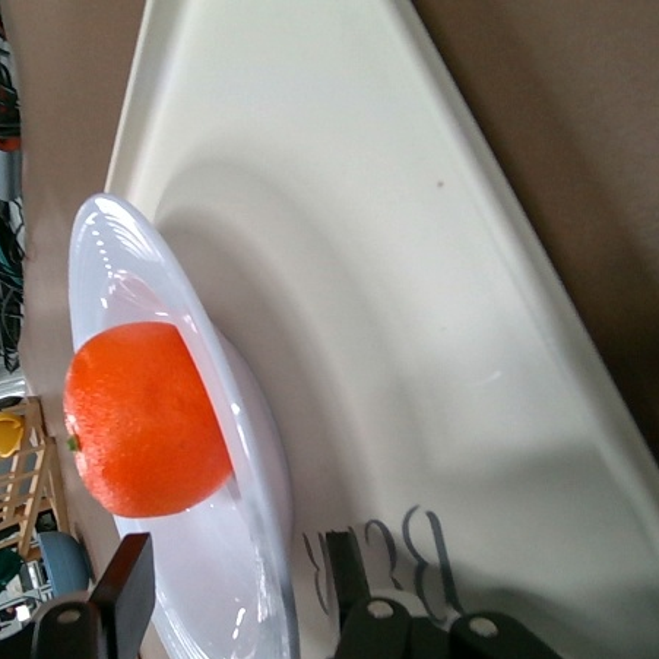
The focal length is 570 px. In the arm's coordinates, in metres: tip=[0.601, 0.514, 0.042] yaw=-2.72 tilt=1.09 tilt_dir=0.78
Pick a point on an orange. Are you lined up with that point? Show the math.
Orange: at (146, 439)
Going straight down, the gripper lands at: (338, 516)
Error right in the image ≈ -0.043 m
Error up in the image ≈ 0.021 m
Image right, in the arm's axes = (cos(yaw), sin(yaw)) = (cos(-2.72), sin(-2.72)) = (-0.912, -0.409)
Image up, in the arm's axes = (-sin(yaw), cos(yaw)) = (0.409, -0.912)
Move = error right · image right + error up · image up = -0.043 · (-0.912, -0.409) + 0.021 · (0.409, -0.912) = (0.048, -0.002) m
Goal = tip + move = (0.601, 0.514) + (0.048, -0.002) = (0.649, 0.512) m
Distance to move = √(0.048² + (-0.002)²) = 0.048 m
Lined up (within 0.02 m)? 0.048 ≥ 0.02, so no
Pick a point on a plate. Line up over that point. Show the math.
Plate: at (224, 620)
Going straight down, the gripper lands at: (338, 516)
Error right in the image ≈ -0.050 m
Error up in the image ≈ -0.087 m
Image right, in the arm's axes = (cos(yaw), sin(yaw)) = (cos(-2.72), sin(-2.72)) = (-0.912, -0.409)
Image up, in the arm's axes = (-sin(yaw), cos(yaw)) = (0.409, -0.912)
Move = error right · image right + error up · image up = -0.050 · (-0.912, -0.409) + (-0.087) · (0.409, -0.912) = (0.010, 0.100) m
Goal = tip + move = (0.601, 0.514) + (0.010, 0.100) = (0.611, 0.614) m
Distance to move = √(0.010² + 0.100²) = 0.100 m
Lined up before moving (within 0.02 m)? 0.100 ≥ 0.02, so no
